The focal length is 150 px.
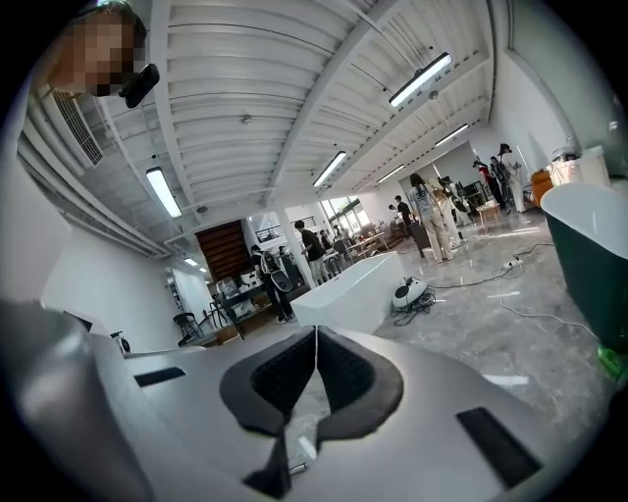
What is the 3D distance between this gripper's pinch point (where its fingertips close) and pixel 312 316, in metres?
1.369

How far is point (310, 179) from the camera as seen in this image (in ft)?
12.464

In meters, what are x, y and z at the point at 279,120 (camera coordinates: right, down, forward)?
(-0.515, -1.864, 1.656)

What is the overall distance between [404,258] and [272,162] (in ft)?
12.181

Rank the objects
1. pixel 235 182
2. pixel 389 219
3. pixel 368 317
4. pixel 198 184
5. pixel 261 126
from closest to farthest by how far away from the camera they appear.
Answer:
pixel 368 317 → pixel 261 126 → pixel 198 184 → pixel 235 182 → pixel 389 219

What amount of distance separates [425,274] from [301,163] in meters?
3.187

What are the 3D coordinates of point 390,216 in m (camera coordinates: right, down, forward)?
(2.551, -1.215, 4.695)

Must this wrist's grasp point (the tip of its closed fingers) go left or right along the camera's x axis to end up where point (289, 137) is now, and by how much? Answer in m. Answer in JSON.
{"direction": "left", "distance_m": 0.399}

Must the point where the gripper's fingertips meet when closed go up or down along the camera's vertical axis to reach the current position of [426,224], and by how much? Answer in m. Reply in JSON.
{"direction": "up", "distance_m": 0.526}

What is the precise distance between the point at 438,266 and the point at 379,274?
4.519 ft

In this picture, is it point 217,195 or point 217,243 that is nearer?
point 217,195

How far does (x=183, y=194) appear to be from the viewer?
2012 mm

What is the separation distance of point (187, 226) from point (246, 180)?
1.849 meters

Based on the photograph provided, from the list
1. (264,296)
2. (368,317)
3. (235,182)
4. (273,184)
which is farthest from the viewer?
(264,296)

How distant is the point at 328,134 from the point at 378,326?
3131 millimetres

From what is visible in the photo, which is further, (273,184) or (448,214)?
(273,184)

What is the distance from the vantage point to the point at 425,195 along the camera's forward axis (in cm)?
201.0

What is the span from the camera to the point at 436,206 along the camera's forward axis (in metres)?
2.001

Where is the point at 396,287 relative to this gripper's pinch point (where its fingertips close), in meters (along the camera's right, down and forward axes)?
(1.049, 0.412, 1.626)

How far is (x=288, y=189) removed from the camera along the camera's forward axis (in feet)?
13.179

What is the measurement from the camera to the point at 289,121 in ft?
5.732

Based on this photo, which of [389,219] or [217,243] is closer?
[217,243]

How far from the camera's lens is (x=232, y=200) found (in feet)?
10.322

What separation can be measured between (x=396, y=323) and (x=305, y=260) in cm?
297.3

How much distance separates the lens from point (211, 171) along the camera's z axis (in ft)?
6.447

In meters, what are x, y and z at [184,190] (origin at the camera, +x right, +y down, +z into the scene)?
(-2.086, -0.974, 1.810)

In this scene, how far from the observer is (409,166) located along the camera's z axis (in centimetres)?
443.7
